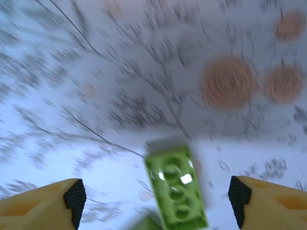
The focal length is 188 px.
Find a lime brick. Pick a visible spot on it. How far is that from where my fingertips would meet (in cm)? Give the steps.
Where the fingertips would meet: pixel (157, 186), depth ~ 9.3 cm
Lime brick: pixel (177, 189), depth ~ 13.3 cm
Forward = object depth - fingertip depth = 13.3 - 9.3 = 4.0 cm
Right of the fingertips ~ 1.5 cm
Down from the fingertips ~ 1.8 cm
Distance = sqrt(forward**2 + right**2 + down**2) = sqrt(4.0**2 + 1.5**2 + 1.8**2) = 4.6 cm
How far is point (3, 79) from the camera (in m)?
0.124
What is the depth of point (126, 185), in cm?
14.1
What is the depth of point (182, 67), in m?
0.127
